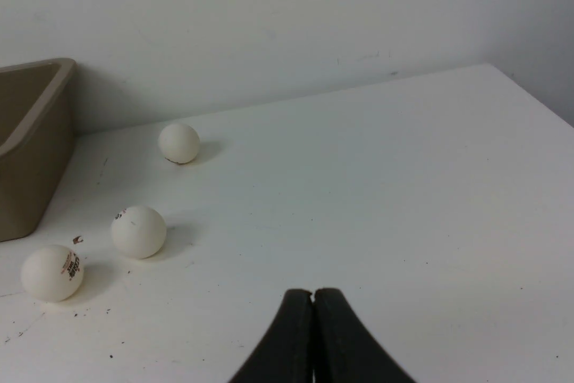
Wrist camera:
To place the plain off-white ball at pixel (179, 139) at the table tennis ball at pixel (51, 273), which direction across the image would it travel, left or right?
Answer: Left.
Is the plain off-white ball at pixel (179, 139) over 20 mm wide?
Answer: Yes.
